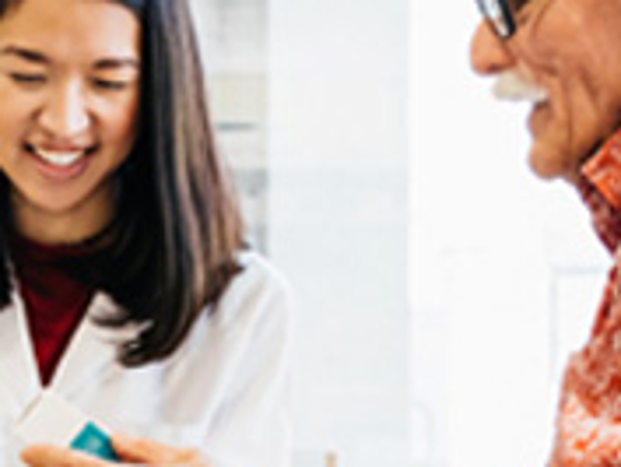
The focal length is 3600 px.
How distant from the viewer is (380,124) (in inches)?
142

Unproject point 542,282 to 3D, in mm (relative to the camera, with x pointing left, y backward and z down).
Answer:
(-228, -3537, 48)

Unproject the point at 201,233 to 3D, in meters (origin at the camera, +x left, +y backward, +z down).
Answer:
(0.09, -2.99, 0.00)

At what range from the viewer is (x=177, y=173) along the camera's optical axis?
2.98 metres

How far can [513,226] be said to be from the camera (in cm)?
355

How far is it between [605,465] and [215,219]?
1.08 m

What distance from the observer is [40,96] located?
9.65 feet

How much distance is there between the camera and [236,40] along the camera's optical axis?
3.66m

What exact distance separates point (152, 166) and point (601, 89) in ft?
2.83

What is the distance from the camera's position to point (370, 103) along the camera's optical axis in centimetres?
361

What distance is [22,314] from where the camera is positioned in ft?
9.95

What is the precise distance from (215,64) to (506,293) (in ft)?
1.26

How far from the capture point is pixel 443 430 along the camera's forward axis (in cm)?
358

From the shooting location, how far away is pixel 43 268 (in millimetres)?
3040

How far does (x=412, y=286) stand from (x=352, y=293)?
8cm

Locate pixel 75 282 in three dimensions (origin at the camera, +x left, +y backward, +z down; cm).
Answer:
(20, -303, 4)
